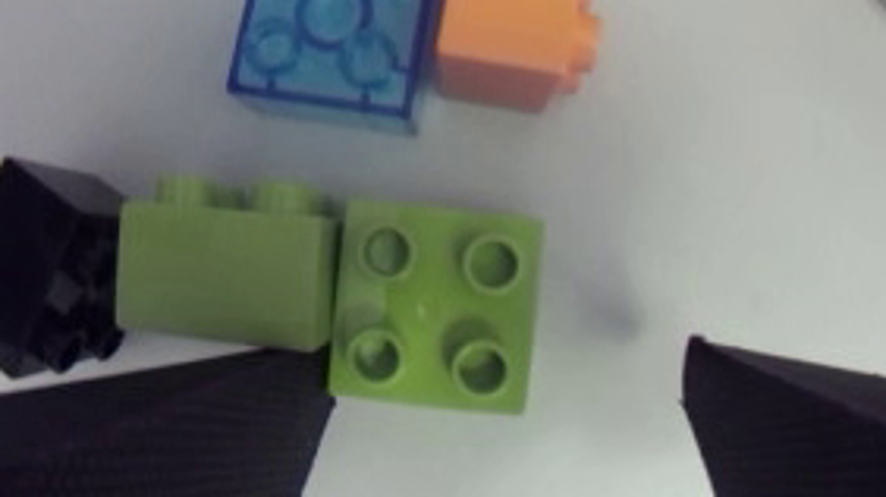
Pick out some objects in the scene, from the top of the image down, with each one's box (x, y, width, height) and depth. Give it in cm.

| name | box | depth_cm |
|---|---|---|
| teal green toy block | [116, 176, 223, 176] | 9.5 |
| teal green toy block | [327, 201, 217, 214] | 10.8 |

